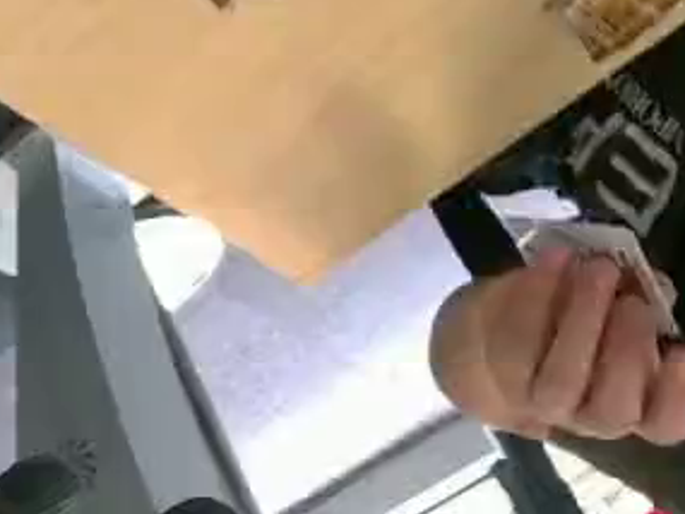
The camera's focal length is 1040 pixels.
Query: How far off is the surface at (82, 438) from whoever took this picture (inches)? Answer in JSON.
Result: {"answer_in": 50.6}
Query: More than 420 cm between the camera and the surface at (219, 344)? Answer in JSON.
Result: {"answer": false}
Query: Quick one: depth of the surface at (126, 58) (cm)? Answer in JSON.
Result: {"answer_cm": 44.7}
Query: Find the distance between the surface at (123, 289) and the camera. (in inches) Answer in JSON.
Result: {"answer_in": 59.6}
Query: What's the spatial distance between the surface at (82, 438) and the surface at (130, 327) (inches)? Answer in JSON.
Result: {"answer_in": 8.7}
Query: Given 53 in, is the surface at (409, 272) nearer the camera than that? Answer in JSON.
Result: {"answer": false}
